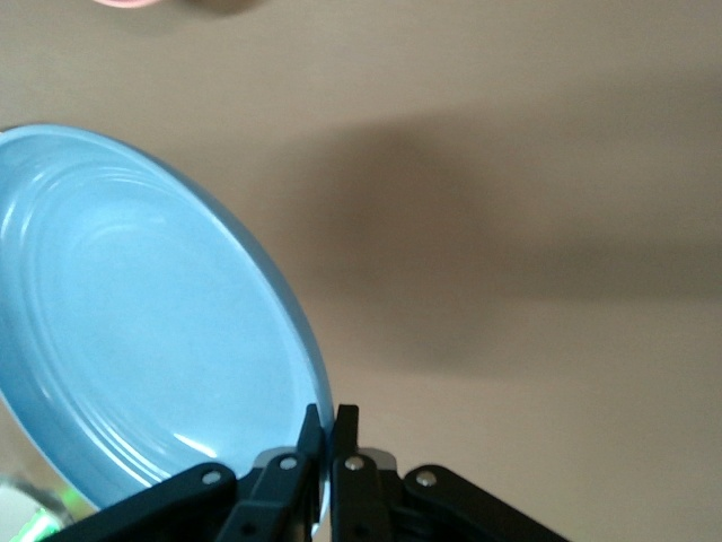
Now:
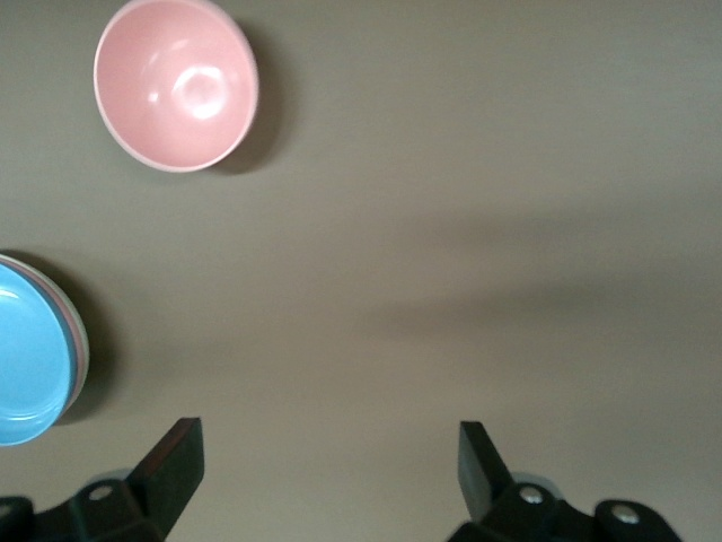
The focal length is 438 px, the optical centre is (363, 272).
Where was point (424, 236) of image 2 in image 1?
[496, 101]
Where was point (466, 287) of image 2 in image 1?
[556, 184]
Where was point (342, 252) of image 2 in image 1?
[373, 125]
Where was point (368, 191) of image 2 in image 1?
[410, 26]
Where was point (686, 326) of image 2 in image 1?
out of view
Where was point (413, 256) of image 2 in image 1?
[476, 134]
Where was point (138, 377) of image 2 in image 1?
hidden
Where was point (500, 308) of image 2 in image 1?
[607, 221]
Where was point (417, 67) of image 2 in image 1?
out of view
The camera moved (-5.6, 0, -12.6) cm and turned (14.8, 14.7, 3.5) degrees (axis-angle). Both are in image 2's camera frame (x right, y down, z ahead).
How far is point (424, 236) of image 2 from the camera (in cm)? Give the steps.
In image 1: (496, 101)
Lens distortion: small
With the camera's turn undone = (496, 101) rotated by (-14.8, -14.7, -3.5) degrees = (369, 223)
Shift in x = 369 - 424 = -55 px
Pixels from centre = 369 - 363 = 6 px
Depth = (focal length · move right - pixels from centre · move ahead) / shift = (438 · (-5.6) - 6 · (-12.6)) / (-55) = (-2452.8 - (-75.6)) / (-55) = -2377.2 / (-55) = 43.2 cm
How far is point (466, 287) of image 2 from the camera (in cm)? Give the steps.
In image 1: (556, 184)
Lens distortion: small
With the camera's turn undone = (556, 184) rotated by (-14.8, -14.7, -3.5) degrees = (428, 294)
Shift in x = 428 - 466 = -38 px
Pixels from centre = 428 - 363 = 65 px
Depth = (focal length · move right - pixels from centre · move ahead) / shift = (438 · (-5.6) - 65 · (-12.6)) / (-38) = (-2452.8 - (-819)) / (-38) = -1633.8 / (-38) = 43.0 cm
